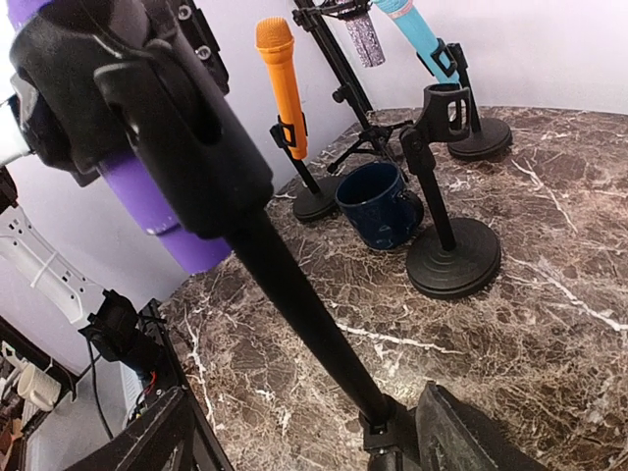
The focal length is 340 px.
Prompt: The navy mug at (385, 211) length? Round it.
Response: 12 cm

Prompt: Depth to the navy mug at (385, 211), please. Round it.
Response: 38 cm

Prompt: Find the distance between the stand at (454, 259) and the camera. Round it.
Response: 33 cm

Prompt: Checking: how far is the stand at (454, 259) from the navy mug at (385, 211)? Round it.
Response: 10 cm

